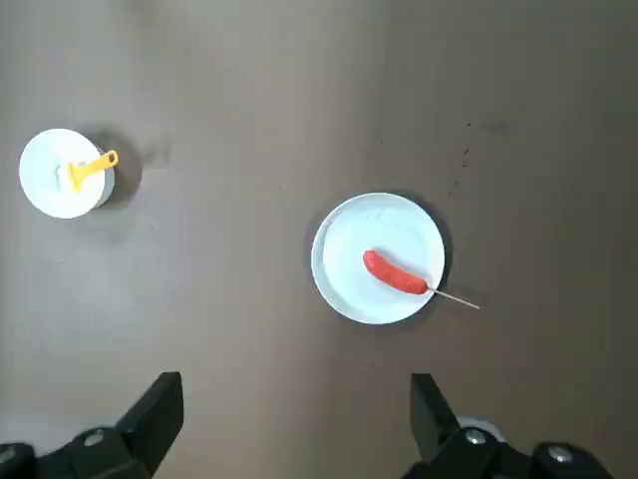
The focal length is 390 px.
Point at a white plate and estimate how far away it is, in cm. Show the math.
Location: (386, 224)
Edge pixels: (311, 258), (444, 258)
Size in the image = 444 - 311 = 133 px
Physical size ≈ 18.5 cm
Depth = focal length · physical size / size in the image = 390 · 18.5 / 133 = 54.2 cm
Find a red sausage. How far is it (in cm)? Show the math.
Location: (397, 278)
Edge pixels: (363, 257), (424, 292)
Size in the image = √((424 - 363)² + (292 - 257)²) = 70 px
Physical size ≈ 9.6 cm
Depth = focal length · physical size / size in the image = 390 · 9.6 / 70 = 53.5 cm
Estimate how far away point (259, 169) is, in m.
0.544
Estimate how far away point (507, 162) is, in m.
0.529
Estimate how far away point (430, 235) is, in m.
0.535
